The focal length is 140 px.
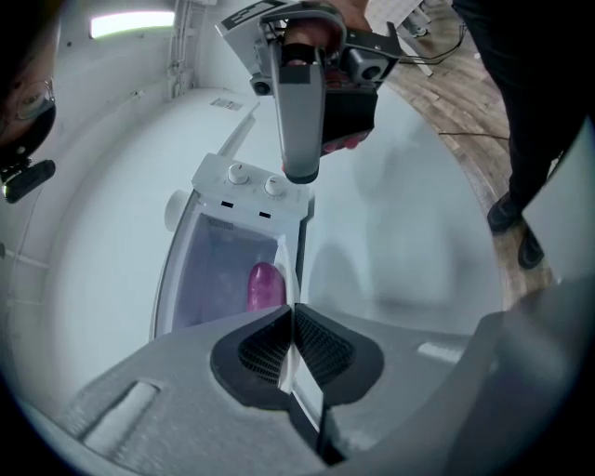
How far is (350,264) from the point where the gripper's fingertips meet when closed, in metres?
0.096

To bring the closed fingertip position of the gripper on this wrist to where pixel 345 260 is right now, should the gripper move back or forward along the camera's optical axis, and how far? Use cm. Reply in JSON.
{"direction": "forward", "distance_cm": 7.9}

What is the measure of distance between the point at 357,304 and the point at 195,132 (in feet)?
7.979

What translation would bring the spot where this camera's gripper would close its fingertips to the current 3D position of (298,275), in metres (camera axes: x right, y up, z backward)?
(0.001, -0.033, -0.193)

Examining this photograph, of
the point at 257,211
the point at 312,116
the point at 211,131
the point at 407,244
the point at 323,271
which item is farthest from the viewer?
the point at 211,131

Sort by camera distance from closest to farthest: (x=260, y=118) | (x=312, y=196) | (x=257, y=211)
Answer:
1. (x=257, y=211)
2. (x=312, y=196)
3. (x=260, y=118)

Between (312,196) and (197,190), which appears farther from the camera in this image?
(312,196)

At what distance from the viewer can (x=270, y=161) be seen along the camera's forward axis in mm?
1888

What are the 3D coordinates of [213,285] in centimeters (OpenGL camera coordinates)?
(-27.2, -16.6, -41.8)

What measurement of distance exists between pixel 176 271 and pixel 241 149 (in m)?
2.098

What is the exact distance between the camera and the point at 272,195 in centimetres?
28.0

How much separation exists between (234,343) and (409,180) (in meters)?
0.192

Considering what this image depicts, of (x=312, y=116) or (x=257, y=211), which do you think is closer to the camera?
(x=312, y=116)

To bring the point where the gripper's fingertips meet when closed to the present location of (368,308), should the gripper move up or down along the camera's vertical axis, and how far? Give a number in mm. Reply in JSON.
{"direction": "down", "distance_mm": 25}

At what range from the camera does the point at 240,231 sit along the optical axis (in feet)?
1.002

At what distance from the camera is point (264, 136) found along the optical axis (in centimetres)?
205.8

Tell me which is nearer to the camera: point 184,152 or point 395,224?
point 395,224

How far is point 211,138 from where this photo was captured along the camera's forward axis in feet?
4.873

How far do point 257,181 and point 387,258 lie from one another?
262 millimetres

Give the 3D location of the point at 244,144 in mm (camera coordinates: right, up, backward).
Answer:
(-738, 1363, -1800)

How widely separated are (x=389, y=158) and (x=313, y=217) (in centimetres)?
19.3

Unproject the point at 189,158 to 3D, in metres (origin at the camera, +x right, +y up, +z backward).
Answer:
(-1.206, 0.892, -1.258)

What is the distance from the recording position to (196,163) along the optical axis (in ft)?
4.214

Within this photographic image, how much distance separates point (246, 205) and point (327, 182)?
0.178m

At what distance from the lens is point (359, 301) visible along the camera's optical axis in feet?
0.487

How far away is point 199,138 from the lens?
1410 millimetres

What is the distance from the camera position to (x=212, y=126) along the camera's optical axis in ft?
5.153
